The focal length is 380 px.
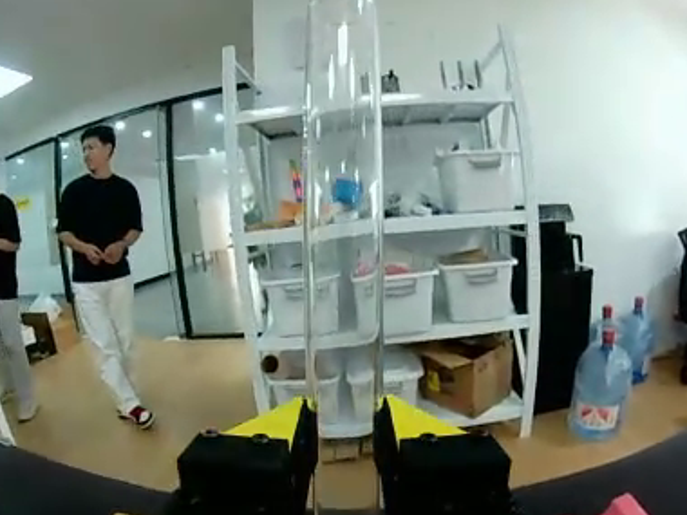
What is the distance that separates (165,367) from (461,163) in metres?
2.632

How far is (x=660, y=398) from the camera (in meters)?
1.398

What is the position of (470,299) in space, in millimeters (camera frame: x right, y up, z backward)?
(478, -156, -1379)

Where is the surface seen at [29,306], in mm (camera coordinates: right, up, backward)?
(-3436, -518, -3109)

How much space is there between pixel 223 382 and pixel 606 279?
2509 mm

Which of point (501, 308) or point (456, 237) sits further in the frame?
point (456, 237)

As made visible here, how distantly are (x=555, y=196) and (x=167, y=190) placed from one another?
323.5cm

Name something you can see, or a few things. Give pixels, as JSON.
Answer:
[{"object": "clear test tube", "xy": [344, 271]}]

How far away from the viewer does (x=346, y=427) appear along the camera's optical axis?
9.8 cm

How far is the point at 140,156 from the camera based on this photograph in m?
3.424

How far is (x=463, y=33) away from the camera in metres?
1.703

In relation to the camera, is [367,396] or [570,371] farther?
[570,371]

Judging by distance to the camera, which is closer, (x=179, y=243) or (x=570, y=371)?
(x=570, y=371)

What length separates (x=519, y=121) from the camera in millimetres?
1285

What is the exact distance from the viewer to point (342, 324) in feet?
0.316

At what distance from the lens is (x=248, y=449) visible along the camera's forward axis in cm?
7.3

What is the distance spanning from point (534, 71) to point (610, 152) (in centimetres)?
61.2

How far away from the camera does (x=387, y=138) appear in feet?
6.022
